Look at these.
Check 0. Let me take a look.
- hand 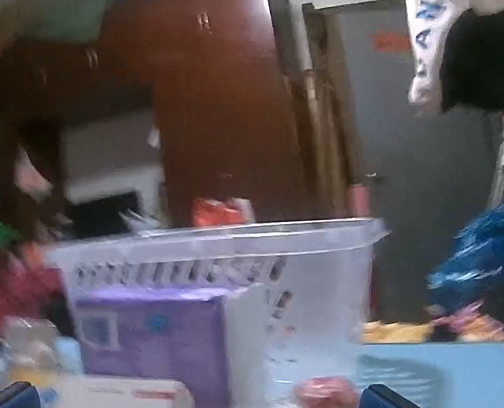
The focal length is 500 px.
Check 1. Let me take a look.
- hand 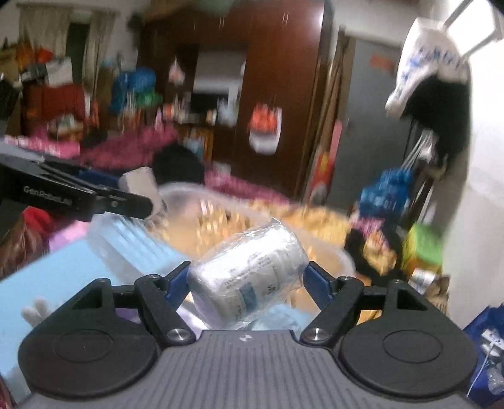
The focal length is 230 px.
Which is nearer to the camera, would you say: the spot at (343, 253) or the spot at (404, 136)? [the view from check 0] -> The spot at (343, 253)
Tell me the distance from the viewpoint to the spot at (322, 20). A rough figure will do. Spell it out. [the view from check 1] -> One hundred sixty-five centimetres
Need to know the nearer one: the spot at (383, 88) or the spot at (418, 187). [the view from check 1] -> The spot at (418, 187)
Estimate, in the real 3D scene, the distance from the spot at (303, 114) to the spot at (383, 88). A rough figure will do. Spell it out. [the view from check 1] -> Ninety-four centimetres
